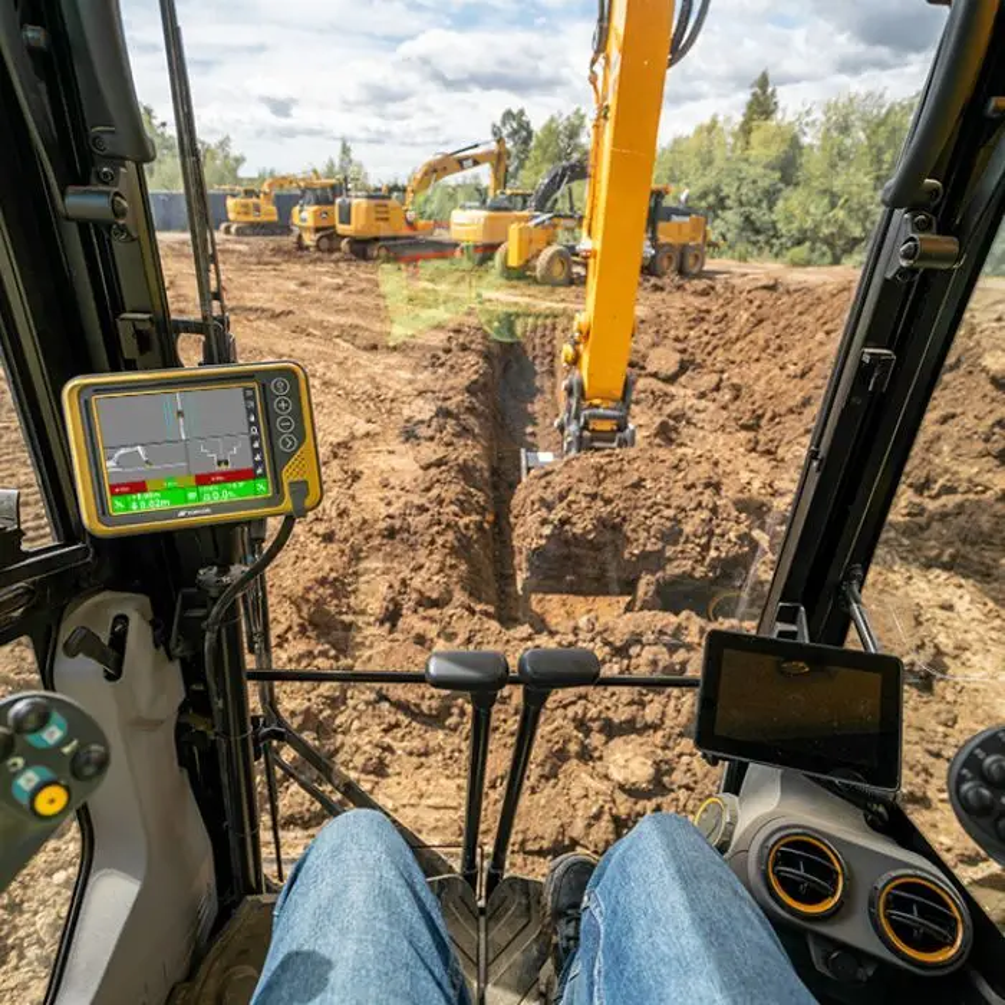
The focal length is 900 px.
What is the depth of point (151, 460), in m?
0.943
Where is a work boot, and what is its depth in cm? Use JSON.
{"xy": [566, 903], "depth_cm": 122.4}
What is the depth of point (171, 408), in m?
0.934
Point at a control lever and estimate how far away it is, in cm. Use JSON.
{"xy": [537, 692], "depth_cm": 114.2}
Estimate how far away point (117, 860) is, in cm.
110.7
